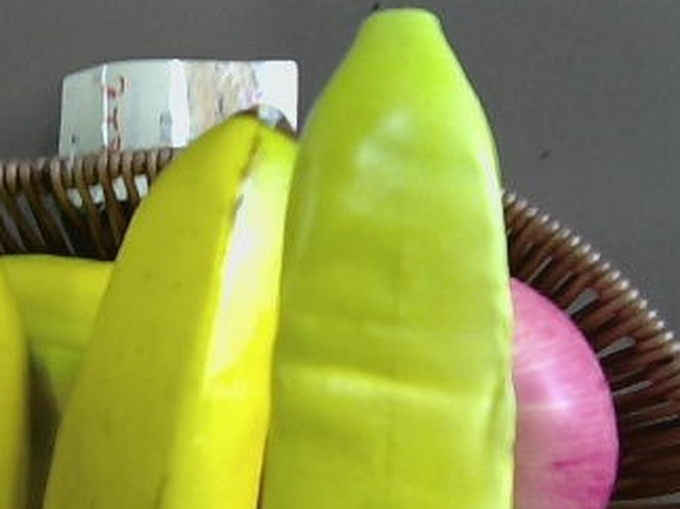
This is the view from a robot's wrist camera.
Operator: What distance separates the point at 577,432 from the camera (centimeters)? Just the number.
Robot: 19.5
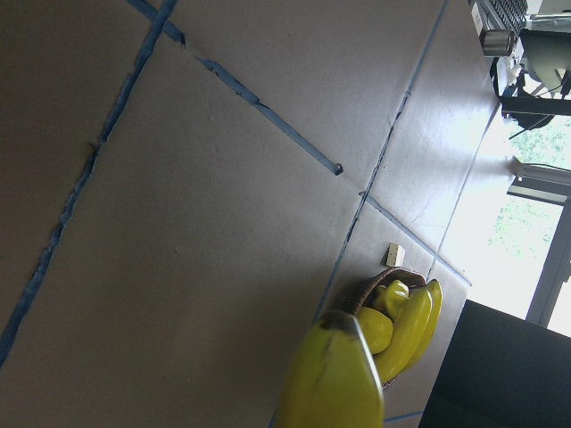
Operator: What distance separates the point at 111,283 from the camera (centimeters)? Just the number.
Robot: 34.3
